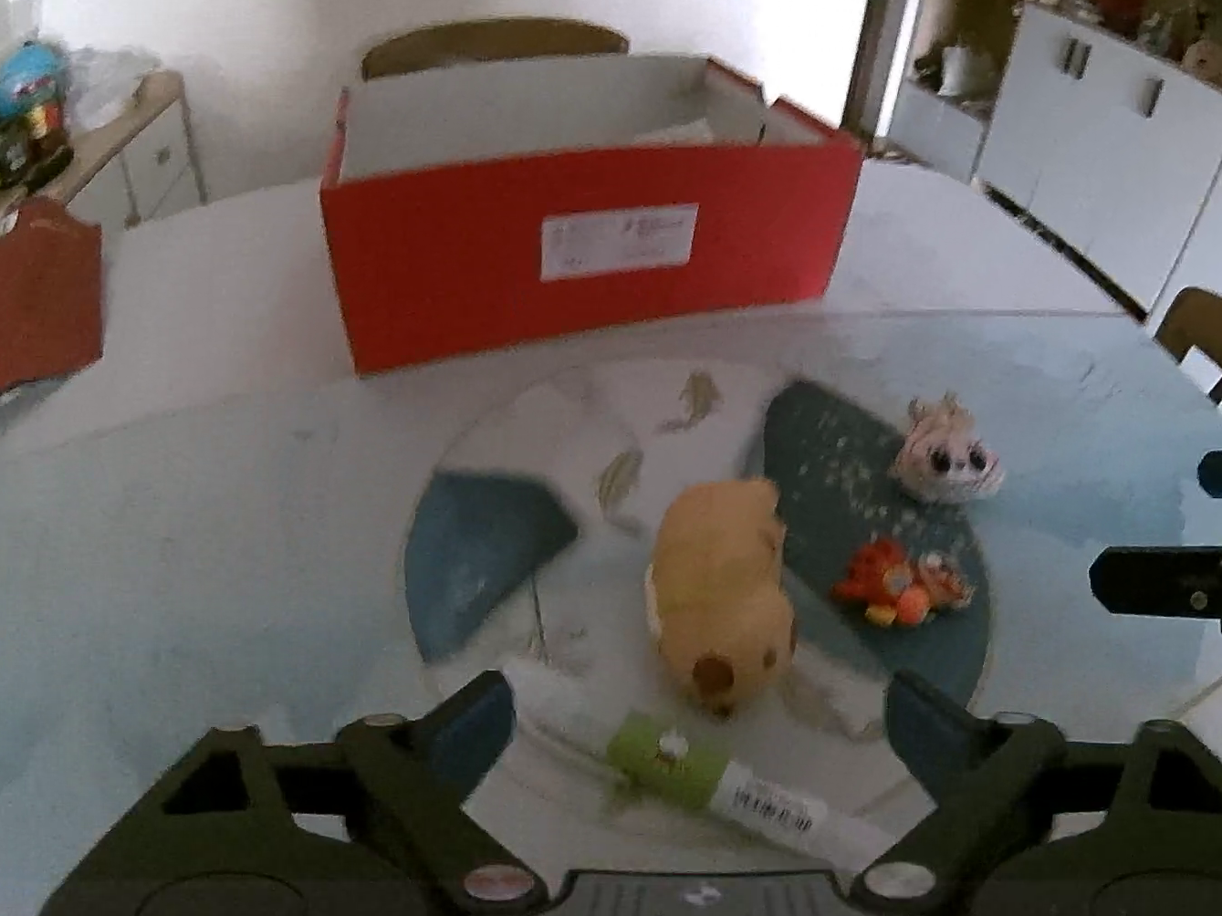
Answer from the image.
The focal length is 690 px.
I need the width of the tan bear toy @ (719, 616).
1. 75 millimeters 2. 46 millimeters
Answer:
2
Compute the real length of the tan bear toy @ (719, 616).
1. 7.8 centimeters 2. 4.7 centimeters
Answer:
1
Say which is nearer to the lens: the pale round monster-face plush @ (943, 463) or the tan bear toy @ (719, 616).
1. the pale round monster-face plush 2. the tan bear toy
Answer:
2
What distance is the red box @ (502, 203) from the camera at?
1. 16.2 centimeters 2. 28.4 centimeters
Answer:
2
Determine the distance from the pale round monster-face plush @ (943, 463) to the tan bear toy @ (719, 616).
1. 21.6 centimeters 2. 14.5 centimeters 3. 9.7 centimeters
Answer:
2
